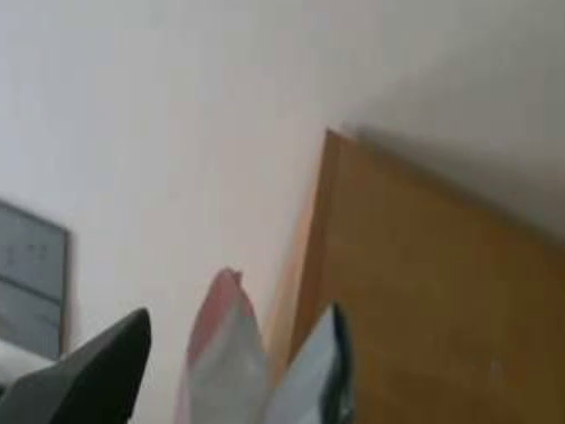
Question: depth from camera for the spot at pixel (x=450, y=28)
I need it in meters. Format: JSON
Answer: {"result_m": 0.470}

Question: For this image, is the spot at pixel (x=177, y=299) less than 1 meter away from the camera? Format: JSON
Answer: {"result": true}

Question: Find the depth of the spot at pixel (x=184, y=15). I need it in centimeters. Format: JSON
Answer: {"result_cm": 51.0}

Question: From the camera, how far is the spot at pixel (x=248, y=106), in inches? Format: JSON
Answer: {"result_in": 21.2}

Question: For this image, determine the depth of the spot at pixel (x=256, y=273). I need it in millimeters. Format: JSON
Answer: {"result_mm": 627}

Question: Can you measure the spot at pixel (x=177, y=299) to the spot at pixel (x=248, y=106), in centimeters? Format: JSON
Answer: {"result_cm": 22.3}

